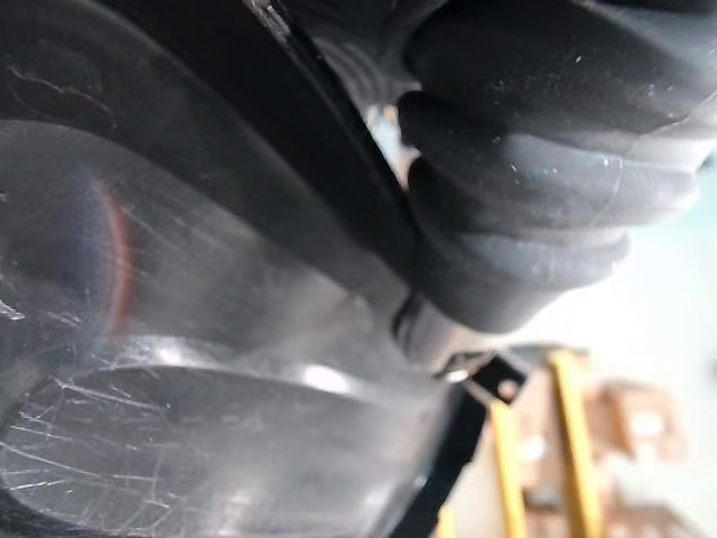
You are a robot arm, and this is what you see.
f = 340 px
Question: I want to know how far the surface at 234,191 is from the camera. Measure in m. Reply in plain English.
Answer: The range from the camera to the surface at 234,191 is 0.081m.

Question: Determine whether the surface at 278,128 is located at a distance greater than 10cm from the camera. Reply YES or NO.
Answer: NO

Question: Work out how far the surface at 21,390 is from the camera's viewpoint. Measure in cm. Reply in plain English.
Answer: From the lens, the surface at 21,390 is about 6.9cm away.

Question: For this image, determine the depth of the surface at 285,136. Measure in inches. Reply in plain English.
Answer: The surface at 285,136 has a depth from the camera of 2.8in.

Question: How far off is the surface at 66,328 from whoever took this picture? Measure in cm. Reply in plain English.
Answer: The surface at 66,328 sits 7.6cm from the camera.

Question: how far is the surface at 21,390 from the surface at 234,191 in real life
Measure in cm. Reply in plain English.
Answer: From the surface at 234,191 to the surface at 21,390 it is 6.0cm.

